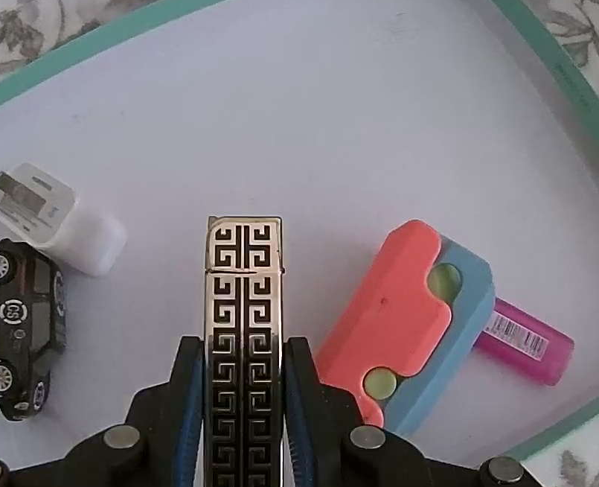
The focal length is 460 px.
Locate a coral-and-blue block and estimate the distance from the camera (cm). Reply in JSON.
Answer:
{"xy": [409, 324], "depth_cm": 13.6}

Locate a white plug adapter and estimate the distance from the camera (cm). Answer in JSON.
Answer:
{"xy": [56, 220], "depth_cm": 14.4}

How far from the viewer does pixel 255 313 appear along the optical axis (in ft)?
0.38

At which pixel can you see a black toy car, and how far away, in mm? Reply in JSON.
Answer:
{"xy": [22, 328], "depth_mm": 147}

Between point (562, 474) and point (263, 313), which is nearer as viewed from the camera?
point (263, 313)

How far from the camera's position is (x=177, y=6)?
0.641 feet

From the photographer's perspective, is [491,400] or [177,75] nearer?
[491,400]

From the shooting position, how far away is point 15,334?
14.5 cm

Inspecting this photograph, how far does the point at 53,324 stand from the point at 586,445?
0.719 ft

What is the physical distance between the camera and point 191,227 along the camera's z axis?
0.18 metres

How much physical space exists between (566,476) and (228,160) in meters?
0.19

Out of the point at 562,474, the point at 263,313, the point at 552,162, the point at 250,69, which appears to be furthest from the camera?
the point at 250,69

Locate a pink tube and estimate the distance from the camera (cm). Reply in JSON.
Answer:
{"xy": [528, 346], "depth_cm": 14.7}

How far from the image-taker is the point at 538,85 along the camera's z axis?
7.43 inches

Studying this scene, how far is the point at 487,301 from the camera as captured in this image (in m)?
0.14

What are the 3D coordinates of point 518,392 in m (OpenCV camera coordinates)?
(0.084, 0.056, 0.153)

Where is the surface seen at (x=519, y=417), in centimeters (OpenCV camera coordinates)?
(8.4, 6.5, 15.0)

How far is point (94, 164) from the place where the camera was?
0.646ft

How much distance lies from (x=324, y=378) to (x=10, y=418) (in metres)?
0.12

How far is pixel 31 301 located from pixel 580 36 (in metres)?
0.30

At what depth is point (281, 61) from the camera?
205 mm
